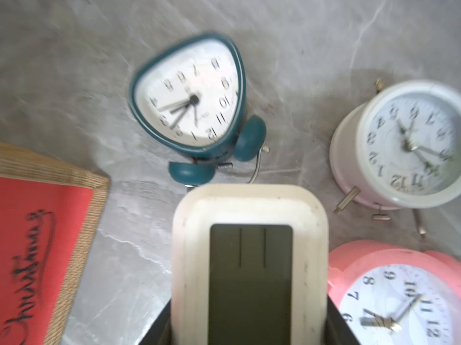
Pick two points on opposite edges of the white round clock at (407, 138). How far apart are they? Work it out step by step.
Actual size ≈ 8.0 cm
Opposite edges: (406, 82), (409, 207)
Apparent size = √((409 − 406)² + (207 − 82)²) = 125 px
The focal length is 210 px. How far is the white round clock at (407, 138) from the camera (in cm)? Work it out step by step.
Distance = focal length × actual size / apparent size = 210 × 8.0 / 125 = 13.4 cm
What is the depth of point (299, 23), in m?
0.207
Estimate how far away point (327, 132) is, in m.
0.194
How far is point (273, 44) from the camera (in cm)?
20.7
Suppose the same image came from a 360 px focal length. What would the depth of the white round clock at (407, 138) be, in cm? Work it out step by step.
Distance = focal length × actual size / apparent size = 360 × 8.0 / 125 = 23.0 cm
